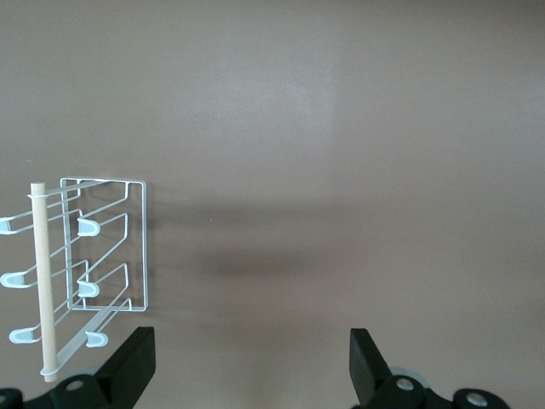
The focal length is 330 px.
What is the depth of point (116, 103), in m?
0.511
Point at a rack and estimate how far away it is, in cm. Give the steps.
Pixel: (112, 233)
Edge pixels: (72, 178), (75, 351)
Size in the image = sqrt((75 - 72)^2 + (351 - 178)^2) = 173 px
True size ≈ 26.4 cm
Distance = focal length * true size / size in the image = 330 * 26.4 / 173 = 50.4 cm
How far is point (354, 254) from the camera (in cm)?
57.6
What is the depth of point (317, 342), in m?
0.607
